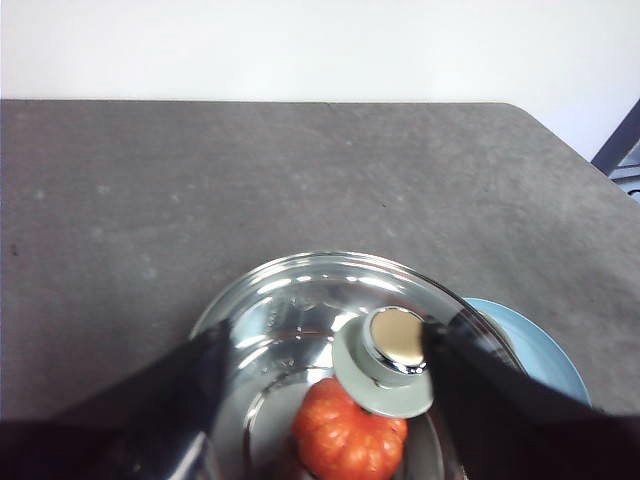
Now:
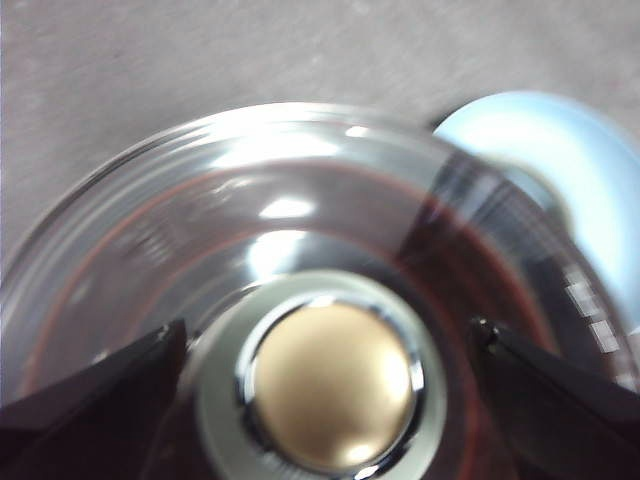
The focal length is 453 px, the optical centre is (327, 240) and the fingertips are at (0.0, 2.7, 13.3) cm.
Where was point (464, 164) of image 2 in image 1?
[466, 311]
